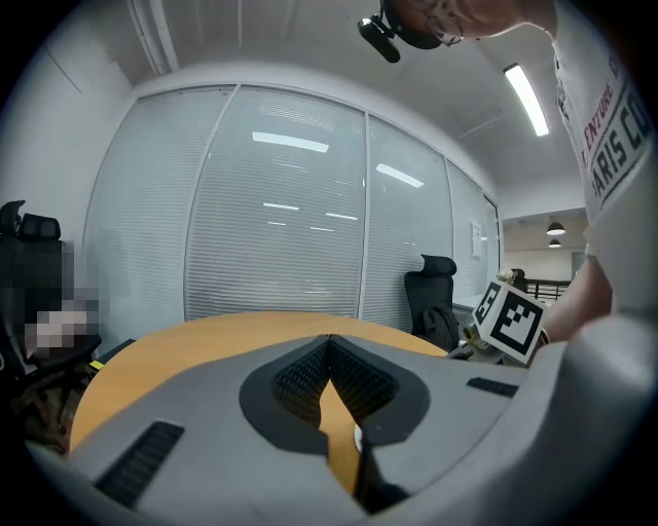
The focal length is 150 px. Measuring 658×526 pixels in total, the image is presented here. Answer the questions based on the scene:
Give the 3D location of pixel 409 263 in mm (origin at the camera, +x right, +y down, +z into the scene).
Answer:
(622, 23, 1109)

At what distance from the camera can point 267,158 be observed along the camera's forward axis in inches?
31.74

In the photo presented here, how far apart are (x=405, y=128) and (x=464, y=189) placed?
1059mm

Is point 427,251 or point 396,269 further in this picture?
point 427,251

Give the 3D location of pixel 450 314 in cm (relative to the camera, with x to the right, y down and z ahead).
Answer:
(85.0, 37.9, 88.2)

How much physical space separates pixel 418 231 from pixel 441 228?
0.345 m

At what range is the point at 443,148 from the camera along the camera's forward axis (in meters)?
1.359

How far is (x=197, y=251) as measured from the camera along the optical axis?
2.306ft

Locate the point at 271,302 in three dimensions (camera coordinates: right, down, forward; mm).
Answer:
(-316, 236, 825)

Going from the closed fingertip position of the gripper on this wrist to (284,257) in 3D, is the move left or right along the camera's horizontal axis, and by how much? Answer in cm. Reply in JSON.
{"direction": "left", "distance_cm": 25.4}

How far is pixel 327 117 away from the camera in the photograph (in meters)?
0.918

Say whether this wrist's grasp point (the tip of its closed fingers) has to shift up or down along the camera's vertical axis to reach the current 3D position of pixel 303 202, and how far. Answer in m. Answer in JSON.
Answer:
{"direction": "up", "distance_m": 0.394}

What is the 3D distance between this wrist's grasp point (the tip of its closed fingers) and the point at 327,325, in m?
0.628

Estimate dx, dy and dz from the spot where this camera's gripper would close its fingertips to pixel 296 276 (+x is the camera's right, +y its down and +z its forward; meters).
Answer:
(-0.189, 0.040, 0.757)

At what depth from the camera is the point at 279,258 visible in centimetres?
83.8

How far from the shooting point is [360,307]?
3.199 feet

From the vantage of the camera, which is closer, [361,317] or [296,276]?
[296,276]

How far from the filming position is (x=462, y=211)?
4.609ft

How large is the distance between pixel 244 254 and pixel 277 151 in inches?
25.95

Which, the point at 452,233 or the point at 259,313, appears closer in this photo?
the point at 259,313

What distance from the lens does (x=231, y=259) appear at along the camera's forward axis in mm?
761

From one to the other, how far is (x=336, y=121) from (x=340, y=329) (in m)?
1.383

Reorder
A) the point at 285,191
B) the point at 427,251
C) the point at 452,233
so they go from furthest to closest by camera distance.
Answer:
1. the point at 452,233
2. the point at 427,251
3. the point at 285,191

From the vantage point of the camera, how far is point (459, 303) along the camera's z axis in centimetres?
113.4

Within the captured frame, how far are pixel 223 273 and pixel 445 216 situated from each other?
1.867m

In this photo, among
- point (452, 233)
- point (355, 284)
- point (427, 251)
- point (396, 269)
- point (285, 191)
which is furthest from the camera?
point (452, 233)

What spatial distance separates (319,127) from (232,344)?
1.329m
